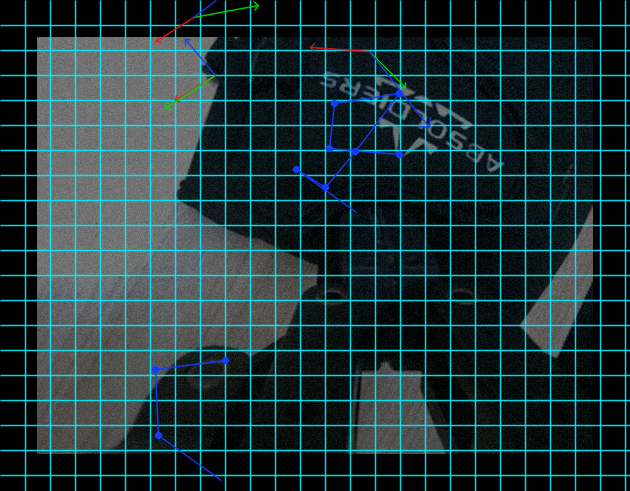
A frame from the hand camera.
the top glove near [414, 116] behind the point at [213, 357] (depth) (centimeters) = 3.7
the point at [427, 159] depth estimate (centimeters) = 9.9
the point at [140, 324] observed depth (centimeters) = 11.9
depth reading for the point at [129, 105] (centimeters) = 11.8
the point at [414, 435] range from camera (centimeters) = 12.4
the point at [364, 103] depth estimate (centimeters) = 10.3
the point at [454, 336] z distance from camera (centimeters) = 6.3
